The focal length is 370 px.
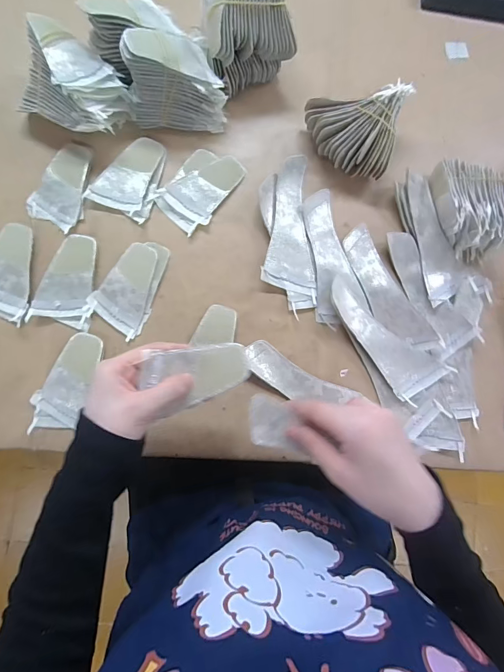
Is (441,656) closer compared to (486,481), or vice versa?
(441,656)

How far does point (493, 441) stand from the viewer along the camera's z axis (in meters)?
0.436

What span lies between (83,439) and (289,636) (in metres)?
0.191

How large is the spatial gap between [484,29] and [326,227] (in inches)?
14.27

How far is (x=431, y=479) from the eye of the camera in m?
0.309

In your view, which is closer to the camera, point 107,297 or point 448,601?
point 448,601

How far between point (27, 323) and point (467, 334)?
19.32 inches

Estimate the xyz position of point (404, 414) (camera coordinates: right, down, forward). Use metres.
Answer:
(0.175, 0.088, 0.428)

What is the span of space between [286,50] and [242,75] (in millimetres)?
56

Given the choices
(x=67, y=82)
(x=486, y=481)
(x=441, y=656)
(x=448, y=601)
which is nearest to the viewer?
(x=441, y=656)

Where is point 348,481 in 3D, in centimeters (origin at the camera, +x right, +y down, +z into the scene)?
(7.8, 11.6, 30.5)

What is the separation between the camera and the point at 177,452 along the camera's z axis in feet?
1.349

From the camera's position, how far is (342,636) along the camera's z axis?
239 millimetres

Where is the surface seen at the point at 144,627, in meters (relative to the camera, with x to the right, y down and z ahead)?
(-0.069, 0.187, 0.251)

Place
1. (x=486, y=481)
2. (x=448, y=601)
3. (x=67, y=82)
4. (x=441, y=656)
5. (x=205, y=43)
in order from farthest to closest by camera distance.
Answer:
(x=486, y=481) → (x=205, y=43) → (x=67, y=82) → (x=448, y=601) → (x=441, y=656)

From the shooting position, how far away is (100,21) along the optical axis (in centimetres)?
35.5

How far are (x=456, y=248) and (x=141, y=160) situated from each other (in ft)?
1.268

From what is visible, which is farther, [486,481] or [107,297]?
[486,481]

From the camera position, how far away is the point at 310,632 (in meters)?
0.243

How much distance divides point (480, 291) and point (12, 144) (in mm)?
569

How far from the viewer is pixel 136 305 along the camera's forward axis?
410 millimetres

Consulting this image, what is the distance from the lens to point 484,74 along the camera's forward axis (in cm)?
47.7

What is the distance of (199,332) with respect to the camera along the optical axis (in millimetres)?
414
